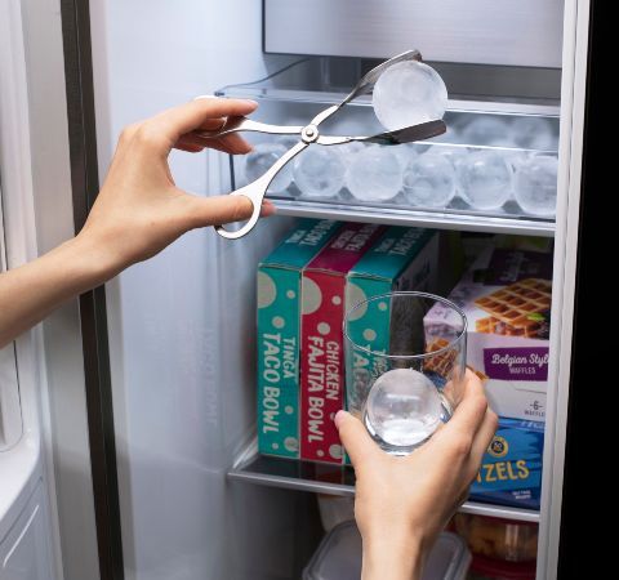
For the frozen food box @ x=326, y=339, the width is 0.03 m.
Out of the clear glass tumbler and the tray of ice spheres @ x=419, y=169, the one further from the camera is the tray of ice spheres.
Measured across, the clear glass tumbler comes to 0.08 m.
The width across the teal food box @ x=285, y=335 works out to 0.03 m.
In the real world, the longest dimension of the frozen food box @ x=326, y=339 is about 0.21 m.
